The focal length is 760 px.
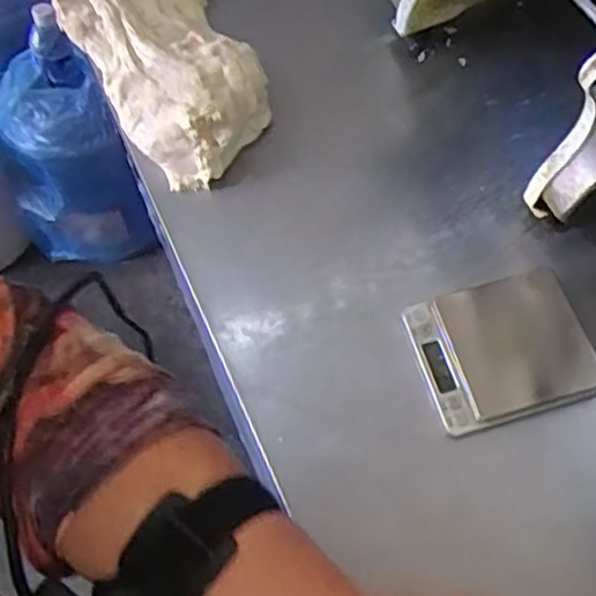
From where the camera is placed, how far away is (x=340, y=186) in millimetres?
663

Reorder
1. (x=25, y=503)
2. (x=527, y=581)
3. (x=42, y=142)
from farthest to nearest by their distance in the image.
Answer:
(x=42, y=142), (x=527, y=581), (x=25, y=503)

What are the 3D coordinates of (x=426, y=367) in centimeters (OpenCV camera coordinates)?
(9.7, 5.3, 57.2)

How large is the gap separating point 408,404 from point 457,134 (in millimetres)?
266

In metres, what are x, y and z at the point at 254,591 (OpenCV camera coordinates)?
(-0.016, 0.108, 0.284)

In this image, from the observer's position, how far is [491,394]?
1.799 ft

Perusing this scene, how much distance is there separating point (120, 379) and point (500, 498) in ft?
1.05

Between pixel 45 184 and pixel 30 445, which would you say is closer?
pixel 30 445

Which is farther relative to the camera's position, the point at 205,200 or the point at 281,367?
the point at 205,200

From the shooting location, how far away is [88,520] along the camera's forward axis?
0.994ft

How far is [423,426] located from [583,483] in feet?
0.39

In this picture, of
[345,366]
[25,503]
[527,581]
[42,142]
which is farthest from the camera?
[42,142]

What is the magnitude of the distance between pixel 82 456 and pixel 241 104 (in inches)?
15.86

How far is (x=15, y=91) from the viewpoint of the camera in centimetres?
116.7

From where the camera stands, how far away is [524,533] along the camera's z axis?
526mm

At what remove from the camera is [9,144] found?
46.25 inches

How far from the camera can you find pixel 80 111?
1150 millimetres

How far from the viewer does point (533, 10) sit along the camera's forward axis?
0.73m

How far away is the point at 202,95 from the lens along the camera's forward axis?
62.2cm

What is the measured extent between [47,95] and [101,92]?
87 millimetres

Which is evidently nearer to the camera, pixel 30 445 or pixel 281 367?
pixel 30 445

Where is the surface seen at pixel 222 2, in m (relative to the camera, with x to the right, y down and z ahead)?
(-0.078, -0.304, 0.766)

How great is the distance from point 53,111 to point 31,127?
41 mm
